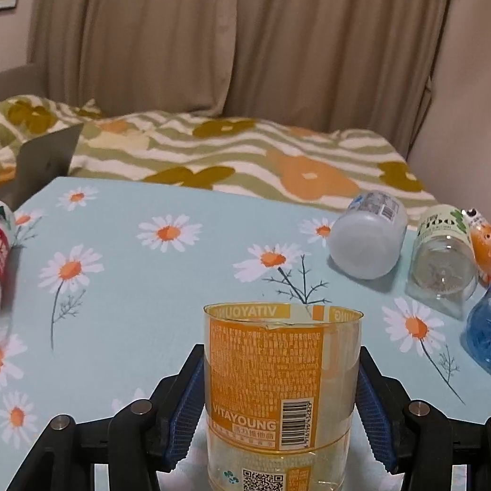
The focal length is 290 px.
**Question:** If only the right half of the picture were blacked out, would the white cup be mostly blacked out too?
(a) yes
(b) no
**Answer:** a

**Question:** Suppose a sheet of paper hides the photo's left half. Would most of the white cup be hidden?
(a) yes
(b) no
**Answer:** b

